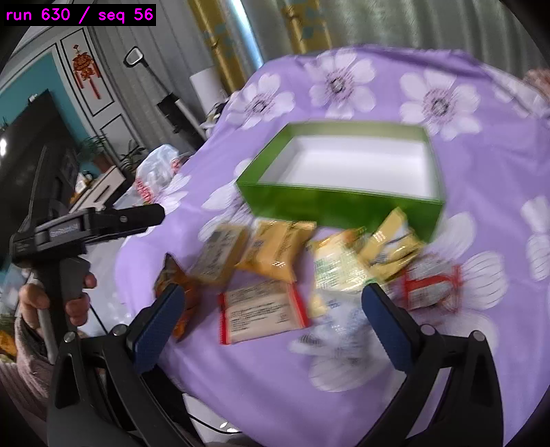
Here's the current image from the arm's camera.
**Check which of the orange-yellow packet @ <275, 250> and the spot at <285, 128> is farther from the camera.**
It would be the spot at <285, 128>.

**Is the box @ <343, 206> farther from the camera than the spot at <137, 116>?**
nope

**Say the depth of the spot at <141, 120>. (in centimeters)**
Depth: 171.7 cm.

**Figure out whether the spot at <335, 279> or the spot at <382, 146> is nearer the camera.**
The spot at <335, 279> is in front.

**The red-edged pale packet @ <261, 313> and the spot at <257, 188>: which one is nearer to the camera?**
the red-edged pale packet @ <261, 313>

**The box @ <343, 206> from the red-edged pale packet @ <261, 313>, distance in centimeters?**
Roughly 15.0 cm.

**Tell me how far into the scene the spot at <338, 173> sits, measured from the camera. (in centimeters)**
Close to 35.2 cm.

